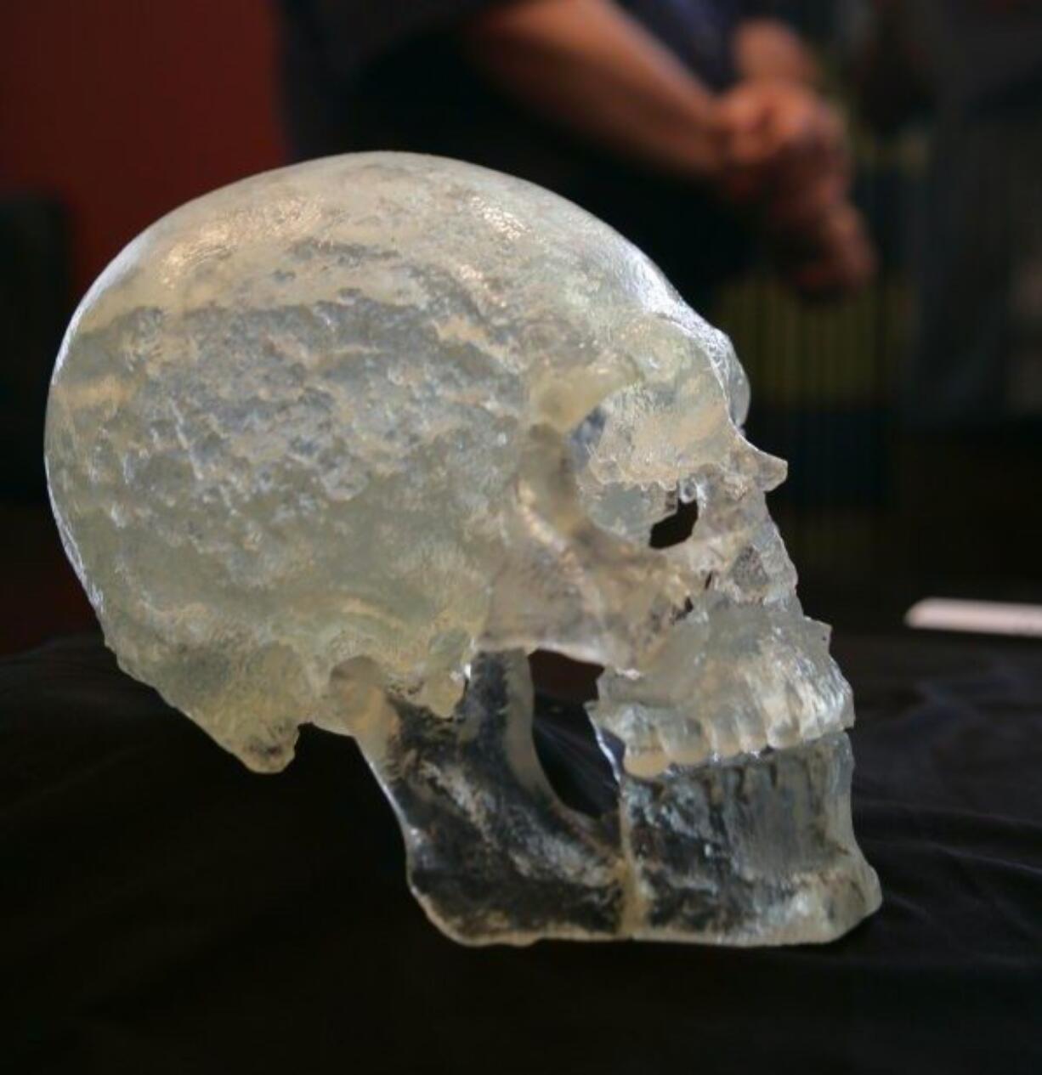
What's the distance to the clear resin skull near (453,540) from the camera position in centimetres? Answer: 55.5
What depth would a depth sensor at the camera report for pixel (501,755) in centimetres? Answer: 59.7
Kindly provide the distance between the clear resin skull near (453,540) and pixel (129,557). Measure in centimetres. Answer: 8.0
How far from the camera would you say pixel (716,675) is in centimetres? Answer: 56.5
